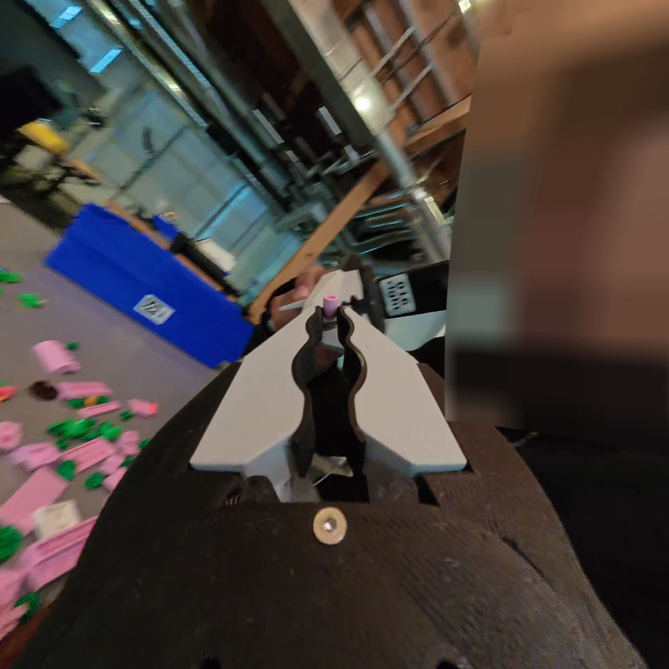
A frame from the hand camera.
What's the difference between how far the blue bin @ <145, 289> is and how far the surface at <427, 477> is from the camera?
359 mm
What's the difference between how far the surface at <216, 57> is and how far the surface at <367, 496> is from the camera?
3267 mm
What's the difference between how far the surface at <367, 240> is and how far the surface at <39, 356> is from the camera?
3869 mm
What's the difference between how far the surface at <423, 31> is and how far the surface at <216, 457> is from the camera?
2219 mm
Can you estimate how far the blue bin @ <145, 289> is from the surface at <423, 31>?
3198 mm
Can you estimate how far the surface at <427, 477> is from the surface at <367, 240>?
4292 mm
